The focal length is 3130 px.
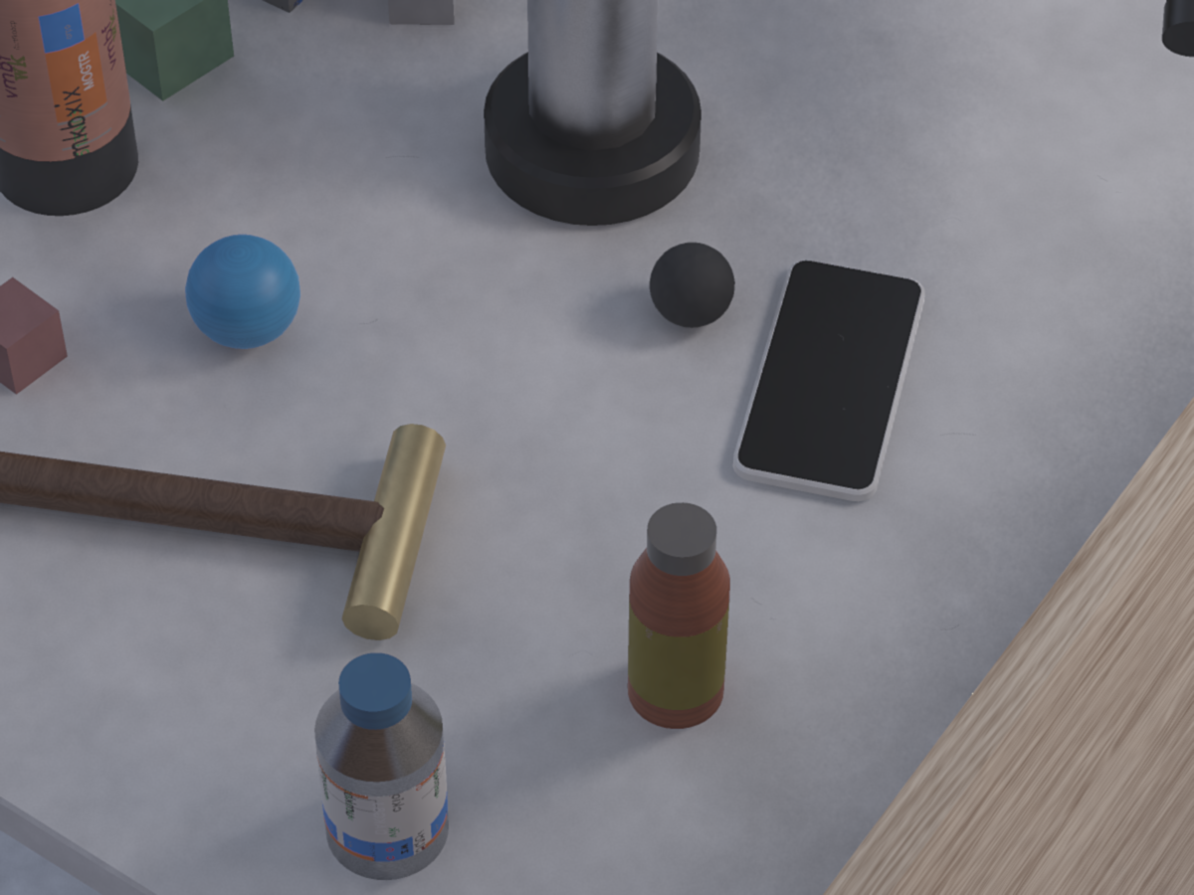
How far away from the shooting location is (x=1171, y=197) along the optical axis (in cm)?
163.1

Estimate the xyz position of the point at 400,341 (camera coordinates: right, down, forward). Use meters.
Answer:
(-0.098, -0.053, 1.564)

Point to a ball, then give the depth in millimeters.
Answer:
(243, 291), 1519 millimeters

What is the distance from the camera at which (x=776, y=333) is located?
1.557 meters

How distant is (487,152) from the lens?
1.631 meters

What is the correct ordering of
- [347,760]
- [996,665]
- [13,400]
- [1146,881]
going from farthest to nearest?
[1146,881]
[13,400]
[347,760]
[996,665]

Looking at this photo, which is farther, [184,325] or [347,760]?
[184,325]

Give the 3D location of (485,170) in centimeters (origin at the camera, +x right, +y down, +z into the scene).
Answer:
(-5.9, -14.6, 164.2)

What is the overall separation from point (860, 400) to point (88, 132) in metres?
0.413

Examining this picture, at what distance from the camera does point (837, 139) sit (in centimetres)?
165.8

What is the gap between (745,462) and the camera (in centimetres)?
150.4

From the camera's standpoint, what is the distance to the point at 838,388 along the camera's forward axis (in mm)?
1534

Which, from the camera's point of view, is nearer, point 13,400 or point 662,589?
point 662,589

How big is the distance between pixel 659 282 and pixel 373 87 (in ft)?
0.761

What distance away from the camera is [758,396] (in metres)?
1.531

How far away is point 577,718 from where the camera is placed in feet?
4.649

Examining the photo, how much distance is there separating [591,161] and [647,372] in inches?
4.77

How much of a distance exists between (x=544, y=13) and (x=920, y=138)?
0.234 meters
